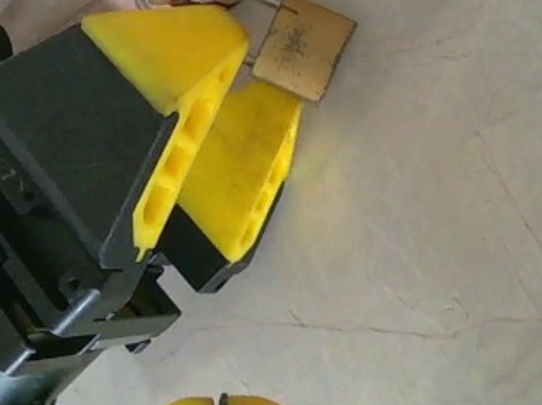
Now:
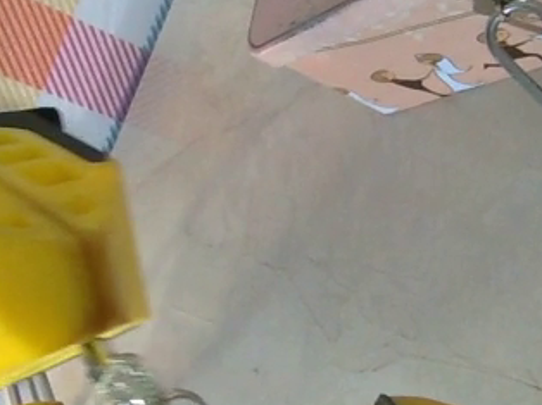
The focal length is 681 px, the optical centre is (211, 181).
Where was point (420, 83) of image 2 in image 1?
hidden
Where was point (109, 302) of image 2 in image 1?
moved
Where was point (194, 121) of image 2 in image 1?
out of view
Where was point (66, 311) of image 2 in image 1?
moved
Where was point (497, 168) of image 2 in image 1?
hidden
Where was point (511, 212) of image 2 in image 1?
hidden
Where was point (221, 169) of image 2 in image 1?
out of view
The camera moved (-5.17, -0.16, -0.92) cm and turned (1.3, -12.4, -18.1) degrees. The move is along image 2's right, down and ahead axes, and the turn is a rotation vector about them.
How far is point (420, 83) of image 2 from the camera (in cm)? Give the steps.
Match in image 1: hidden, so can't triangulate
Depth by eye: about 31.6 cm
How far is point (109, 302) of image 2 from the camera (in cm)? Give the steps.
Match in image 1: it moved, so can't triangulate
Depth by eye: about 10.2 cm
